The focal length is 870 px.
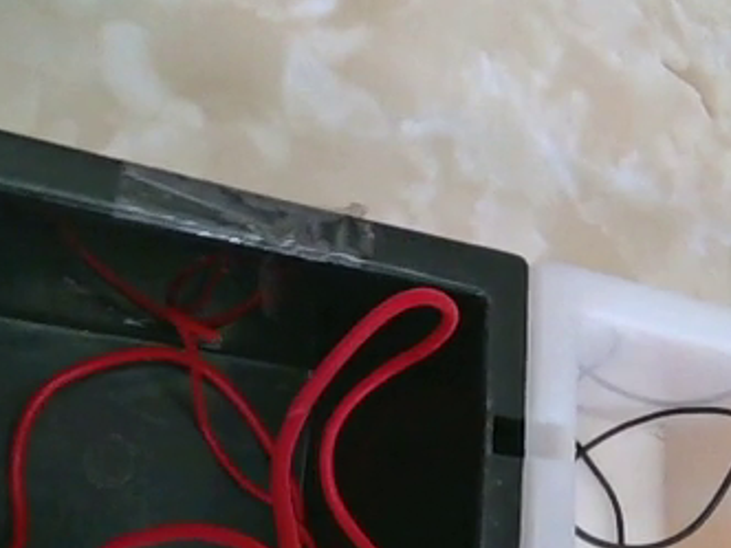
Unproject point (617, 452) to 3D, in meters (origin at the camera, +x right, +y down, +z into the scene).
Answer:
(0.076, 0.054, 0.262)

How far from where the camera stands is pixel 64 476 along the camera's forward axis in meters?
0.190

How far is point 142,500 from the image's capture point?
0.196 m

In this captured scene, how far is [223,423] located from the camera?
209 millimetres

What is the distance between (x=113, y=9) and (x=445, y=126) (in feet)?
0.330

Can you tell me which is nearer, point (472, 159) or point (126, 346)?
point (126, 346)

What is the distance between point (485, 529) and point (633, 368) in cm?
7.2

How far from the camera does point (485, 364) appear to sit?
15.7 cm

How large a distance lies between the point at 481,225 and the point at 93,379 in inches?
4.89

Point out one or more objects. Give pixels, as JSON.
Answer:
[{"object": "thin red wire", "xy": [287, 469]}]

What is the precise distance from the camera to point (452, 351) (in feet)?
0.545

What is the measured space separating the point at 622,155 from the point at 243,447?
16.7 cm

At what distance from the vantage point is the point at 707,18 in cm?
33.7

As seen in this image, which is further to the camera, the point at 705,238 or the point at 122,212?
the point at 705,238

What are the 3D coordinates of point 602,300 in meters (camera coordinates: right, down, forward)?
(0.046, 0.005, 0.173)

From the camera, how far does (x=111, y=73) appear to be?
0.733ft

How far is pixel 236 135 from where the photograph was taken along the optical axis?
23.5 centimetres

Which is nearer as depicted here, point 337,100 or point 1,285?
point 1,285
